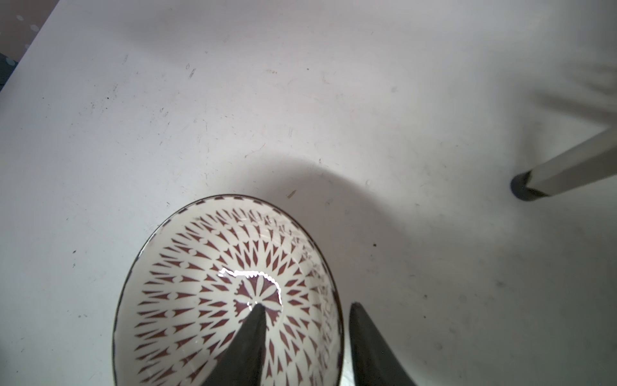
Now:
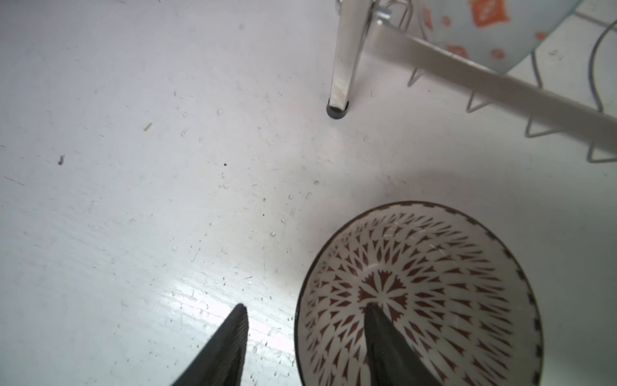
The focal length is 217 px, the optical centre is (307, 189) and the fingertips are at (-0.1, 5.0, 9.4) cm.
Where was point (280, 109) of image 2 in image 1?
[445, 184]
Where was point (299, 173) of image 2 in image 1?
[474, 268]
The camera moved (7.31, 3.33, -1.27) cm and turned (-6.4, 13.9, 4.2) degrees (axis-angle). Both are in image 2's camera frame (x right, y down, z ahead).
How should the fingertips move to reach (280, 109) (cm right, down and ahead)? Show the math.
Same point in image 1: (445, 184)
Lens distortion: small
Corrected for the turn = (445, 184) rotated by (6.4, -13.9, -4.2) degrees = (379, 154)
Parallax in x = 379 - 280 = 99 px
Pixels from centre = 379 - 307 = 72 px
Depth = (focal length * move right - pixels from centre * move ahead) / parallax = (217 * 7.31 - 72 * (-1.27)) / 99 = (1586.27 - (-91.44)) / 99 = 1677.71 / 99 = 16.9 cm
Right of the camera ~ -2.1 cm
Down from the camera ~ -5.9 cm
Offset = (right, down, depth) - fingertips = (-2.1, -5.9, 16.9) - (-0.1, 5.0, 9.4) = (-2.0, -10.9, 7.5) cm
Between the fingers? no
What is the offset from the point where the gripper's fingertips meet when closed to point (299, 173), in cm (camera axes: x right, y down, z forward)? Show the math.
Same point in image 1: (474, 268)
Lens distortion: small
Corrected for the turn = (474, 268) rotated by (6.4, -13.9, -4.2) degrees = (402, 224)
Parallax in x = 402 - 299 = 103 px
Pixels from centre = 402 - 307 = 95 px
Depth = (focal length * move right - pixels from centre * move ahead) / parallax = (217 * 7.31 - 95 * (-1.27)) / 103 = (1586.27 - (-120.65)) / 103 = 1706.92 / 103 = 16.6 cm
Right of the camera = (x - centre x) * depth / focal length = (299 - 307) * 16.6 / 217 = -0.6 cm
Down from the camera = (y - centre y) * depth / focal length = (173 - 189) * 16.6 / 217 = -1.2 cm
Offset = (right, down, depth) - fingertips = (-0.6, -1.2, 16.6) - (-0.1, 5.0, 9.4) = (-0.5, -6.2, 7.2) cm
Between the fingers? no
